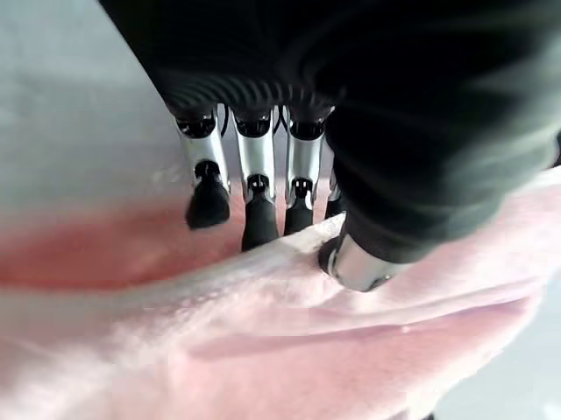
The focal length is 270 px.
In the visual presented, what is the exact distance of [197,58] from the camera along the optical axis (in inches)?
2.61

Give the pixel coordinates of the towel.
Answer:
(263, 332)

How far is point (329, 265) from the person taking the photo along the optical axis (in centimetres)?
12.4

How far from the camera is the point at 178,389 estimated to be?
16.2 cm

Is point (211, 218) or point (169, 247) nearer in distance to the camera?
point (211, 218)

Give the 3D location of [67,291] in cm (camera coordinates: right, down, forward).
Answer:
(-12.8, 3.9, 16.3)

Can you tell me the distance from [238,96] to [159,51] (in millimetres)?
23

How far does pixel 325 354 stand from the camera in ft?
0.539

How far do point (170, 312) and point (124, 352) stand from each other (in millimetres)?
33

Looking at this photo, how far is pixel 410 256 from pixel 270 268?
7.2 cm

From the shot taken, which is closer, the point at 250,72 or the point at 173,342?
the point at 250,72

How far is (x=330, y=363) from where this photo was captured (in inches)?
6.47

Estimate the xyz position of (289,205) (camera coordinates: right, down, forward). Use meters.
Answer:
(0.002, -0.012, 0.156)

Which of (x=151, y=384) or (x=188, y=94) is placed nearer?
(x=188, y=94)

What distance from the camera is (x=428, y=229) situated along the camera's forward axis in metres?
0.066

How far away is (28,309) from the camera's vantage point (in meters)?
0.147

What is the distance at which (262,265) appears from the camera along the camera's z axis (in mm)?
137

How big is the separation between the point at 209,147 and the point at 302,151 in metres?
0.046
